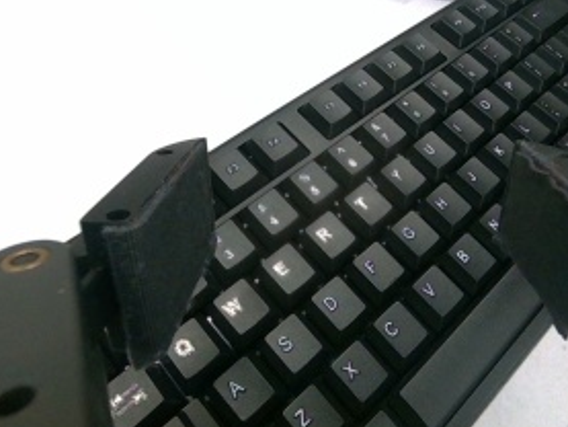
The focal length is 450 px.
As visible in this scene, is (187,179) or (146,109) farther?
(146,109)

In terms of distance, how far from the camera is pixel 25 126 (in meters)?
0.192

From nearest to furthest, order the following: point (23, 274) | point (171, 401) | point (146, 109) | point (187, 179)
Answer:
point (23, 274) < point (187, 179) < point (171, 401) < point (146, 109)

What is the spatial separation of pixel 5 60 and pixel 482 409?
0.237 metres

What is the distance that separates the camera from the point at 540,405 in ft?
0.478

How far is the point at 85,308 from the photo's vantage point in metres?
0.070

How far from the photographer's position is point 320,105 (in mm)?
176

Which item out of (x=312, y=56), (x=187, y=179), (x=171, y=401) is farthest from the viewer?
(x=312, y=56)

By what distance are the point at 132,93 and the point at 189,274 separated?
13.0cm

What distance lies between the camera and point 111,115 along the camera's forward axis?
0.196m

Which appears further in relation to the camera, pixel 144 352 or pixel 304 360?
pixel 304 360

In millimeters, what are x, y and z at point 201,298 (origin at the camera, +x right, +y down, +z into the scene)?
(-25, 26, 141)

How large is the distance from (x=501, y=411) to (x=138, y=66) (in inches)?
8.08

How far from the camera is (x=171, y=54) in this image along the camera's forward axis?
215 millimetres

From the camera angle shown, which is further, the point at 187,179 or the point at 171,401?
the point at 171,401

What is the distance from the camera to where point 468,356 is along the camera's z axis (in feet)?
0.446

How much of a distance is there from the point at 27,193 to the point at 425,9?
21.7 cm

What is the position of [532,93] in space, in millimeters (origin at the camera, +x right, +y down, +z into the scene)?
(111, -54, 187)

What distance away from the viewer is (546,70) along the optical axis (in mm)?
192

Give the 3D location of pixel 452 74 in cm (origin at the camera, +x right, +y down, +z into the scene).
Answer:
(7.5, -6.1, 19.0)

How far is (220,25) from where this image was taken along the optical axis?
227mm

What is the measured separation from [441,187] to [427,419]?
0.263 feet

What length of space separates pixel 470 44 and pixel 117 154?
166 mm
